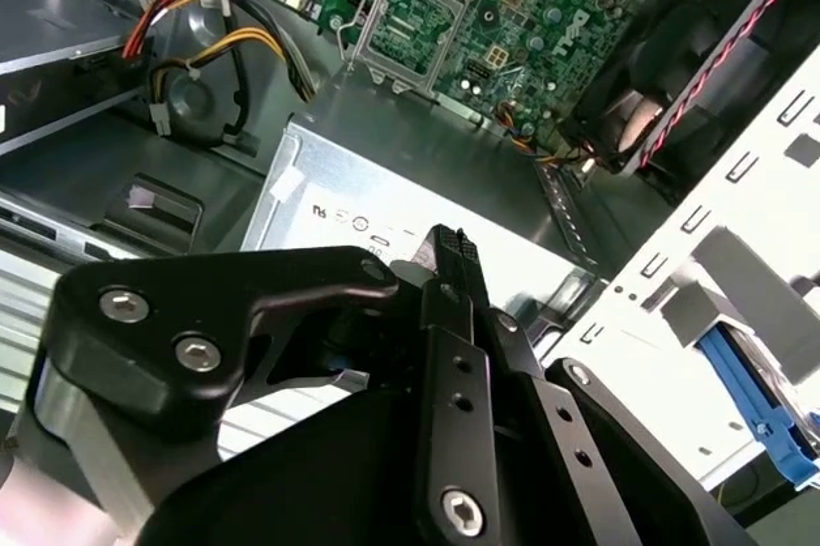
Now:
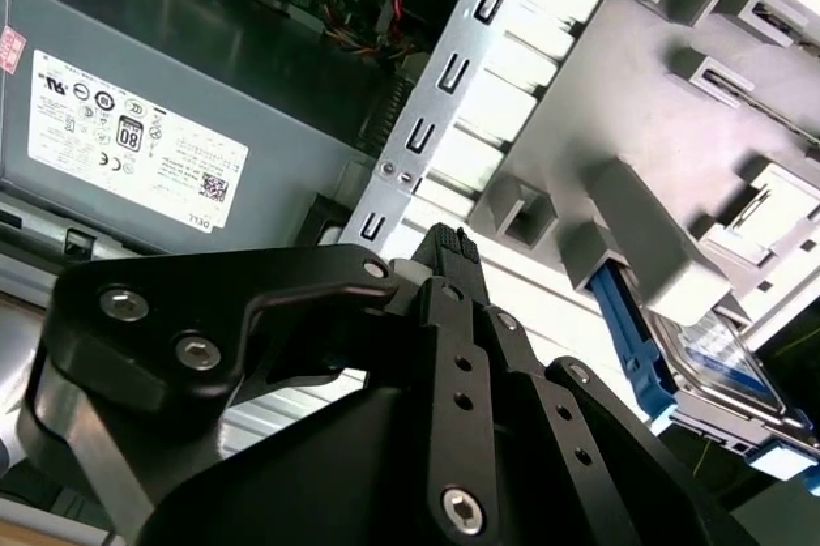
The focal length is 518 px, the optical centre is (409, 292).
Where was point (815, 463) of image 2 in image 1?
out of view
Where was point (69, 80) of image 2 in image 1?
[333, 207]
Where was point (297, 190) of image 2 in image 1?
[516, 296]
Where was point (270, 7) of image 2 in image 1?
[429, 99]
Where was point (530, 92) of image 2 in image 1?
hidden
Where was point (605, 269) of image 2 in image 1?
[715, 331]
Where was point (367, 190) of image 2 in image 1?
[595, 305]
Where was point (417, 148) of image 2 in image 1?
[648, 274]
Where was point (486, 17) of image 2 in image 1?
[734, 179]
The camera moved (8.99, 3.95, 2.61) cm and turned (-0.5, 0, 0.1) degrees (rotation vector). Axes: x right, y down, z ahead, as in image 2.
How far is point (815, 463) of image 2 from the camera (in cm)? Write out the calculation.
Same point in image 1: out of view, so can't triangulate
Estimated depth ≈ 26.7 cm
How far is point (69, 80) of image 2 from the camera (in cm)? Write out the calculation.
Same point in image 1: (333, 207)
Lens distortion: small
With the camera's turn undone = (333, 207) rotated by (0.5, 0, -0.1) degrees = (333, 202)
Disparity in x = 333 - 69 = 264 px
Pixels from centre = 333 - 409 = -76 px
Depth = (focal length * move right - pixels from centre * move ahead) / disparity = (518 * 8.99 - (-76) * 2.61) / 264 = (4656.82 - (-198.36)) / 264 = 4855.18 / 264 = 18.4 cm
